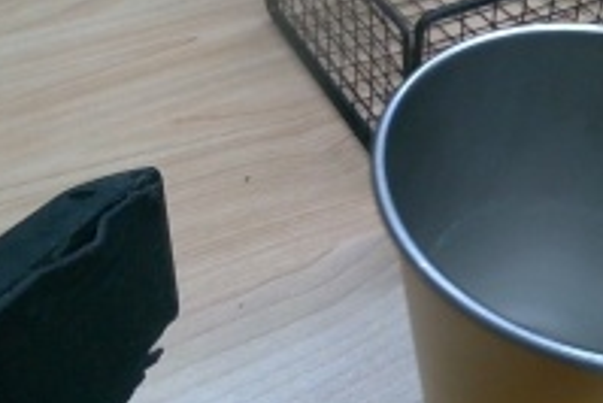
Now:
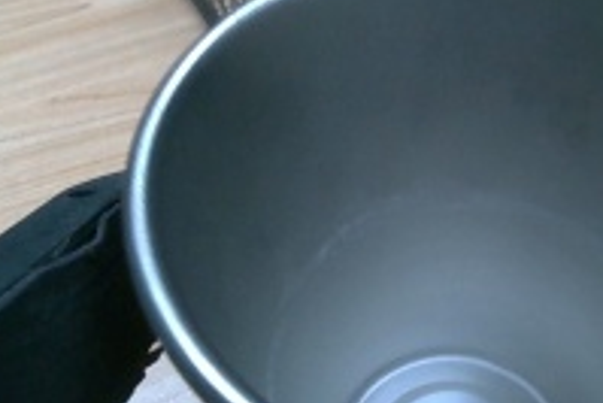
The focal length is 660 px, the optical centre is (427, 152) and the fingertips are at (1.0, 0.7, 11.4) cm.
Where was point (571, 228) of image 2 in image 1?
out of view
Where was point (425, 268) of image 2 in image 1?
[514, 255]
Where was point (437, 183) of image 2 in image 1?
[527, 191]
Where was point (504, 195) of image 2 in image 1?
[576, 201]
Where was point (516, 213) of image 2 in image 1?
[585, 215]
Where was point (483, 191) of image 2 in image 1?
[561, 198]
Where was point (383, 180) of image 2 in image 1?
[488, 188]
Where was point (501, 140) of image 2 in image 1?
[576, 161]
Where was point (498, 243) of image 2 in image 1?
[570, 238]
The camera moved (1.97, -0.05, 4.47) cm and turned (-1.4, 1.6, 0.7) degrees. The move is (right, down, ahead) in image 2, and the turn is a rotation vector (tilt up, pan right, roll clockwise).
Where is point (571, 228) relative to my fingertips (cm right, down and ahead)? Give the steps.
Match in image 1: out of view, so can't triangulate
Estimated depth ≈ 12.5 cm
Right of the camera = (x − centre x) × depth / focal length = (571 − 427) × 12.5 / 660 = 2.7 cm
Down from the camera = (y − centre y) × depth / focal length = (228 − 152) × 12.5 / 660 = 1.4 cm
Offset = (right, down, depth) − fingertips = (2.7, 1.4, 12.5) − (1.0, 0.7, 11.4) = (1.7, 0.7, 1.1) cm
Between the fingers? maybe
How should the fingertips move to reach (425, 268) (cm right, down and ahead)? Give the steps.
Match in image 1: (514, 255)
Lens distortion: small
Corrected for the turn = (514, 255) rotated by (1.4, -1.6, -0.7) degrees = (496, 237)
Parallax in x = 496 − 425 = 71 px
Pixels from centre = 496 − 427 = 69 px
Depth = (focal length × move right − pixels from centre × move ahead) / parallax = (660 × 1.97 − 69 × 4.47) / 71 = (1300.2 − 308.43) / 71 = 991.77 / 71 = 14.0 cm
Right of the camera = (x − centre x) × depth / focal length = (425 − 427) × 14.0 / 660 = 0.0 cm
Down from the camera = (y − centre y) × depth / focal length = (268 − 152) × 14.0 / 660 = 2.5 cm
Offset = (right, down, depth) − fingertips = (0.0, 2.5, 14.0) − (1.0, 0.7, 11.4) = (-1.0, 1.8, 2.6) cm
Between the fingers? no
